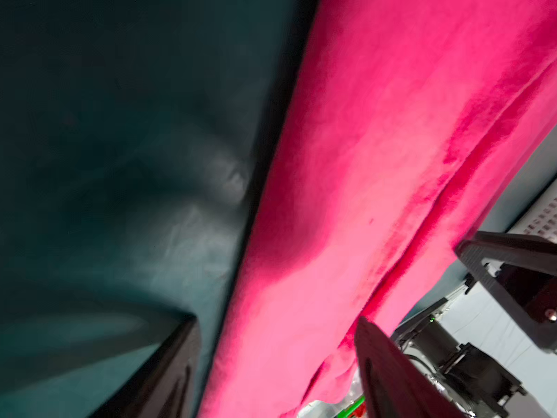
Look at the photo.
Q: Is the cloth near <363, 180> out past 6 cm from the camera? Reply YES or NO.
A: YES
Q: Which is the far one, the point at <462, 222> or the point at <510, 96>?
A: I think the point at <462, 222>.
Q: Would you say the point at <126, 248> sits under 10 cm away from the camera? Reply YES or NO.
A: YES
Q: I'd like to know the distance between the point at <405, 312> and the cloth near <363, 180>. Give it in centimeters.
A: roughly 21.1 cm
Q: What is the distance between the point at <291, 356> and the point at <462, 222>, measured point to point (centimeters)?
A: About 16.2 cm apart.
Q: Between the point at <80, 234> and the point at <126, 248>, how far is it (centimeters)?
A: Around 1.0 cm, point to point.
